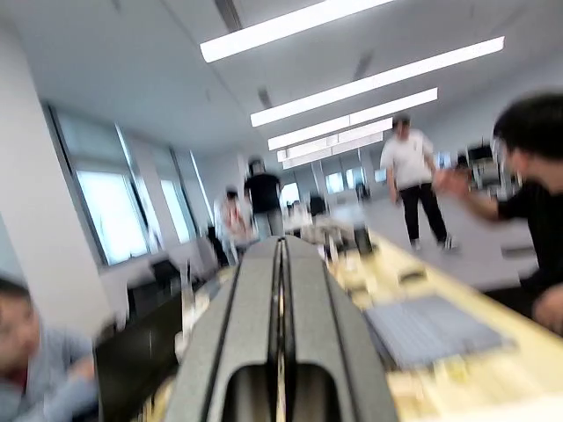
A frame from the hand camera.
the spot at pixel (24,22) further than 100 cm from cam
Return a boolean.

true

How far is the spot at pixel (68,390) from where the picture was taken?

Estimated at 60 cm.

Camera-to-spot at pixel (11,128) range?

Looks like 149 cm.

